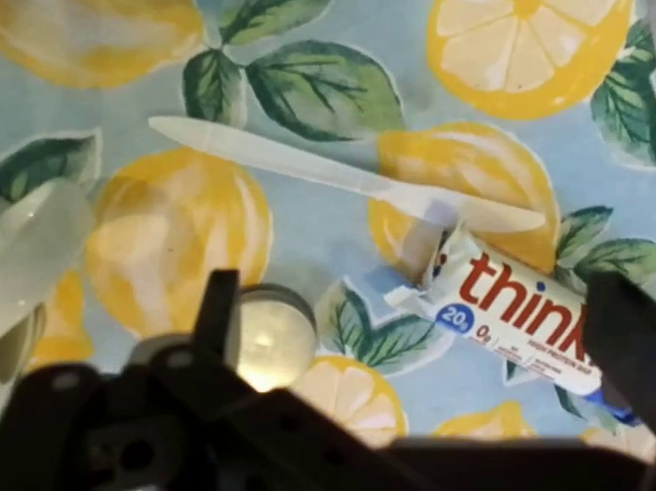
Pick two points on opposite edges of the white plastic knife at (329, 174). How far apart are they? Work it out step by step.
Real size ~ 15.2 cm
Edges: (149, 124), (529, 230)
Apparent size = sqrt((529 - 149)**2 + (230 - 124)**2) = 395 px
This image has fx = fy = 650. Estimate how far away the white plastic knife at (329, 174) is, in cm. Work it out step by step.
Distance = focal length * real size / apparent size = 650 * 15.2 / 395 = 25.0 cm
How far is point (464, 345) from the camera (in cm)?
13.6
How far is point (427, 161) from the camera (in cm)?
24.2
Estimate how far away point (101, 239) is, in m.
0.24
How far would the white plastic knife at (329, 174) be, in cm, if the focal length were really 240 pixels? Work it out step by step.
Distance = focal length * real size / apparent size = 240 * 15.2 / 395 = 9.2 cm
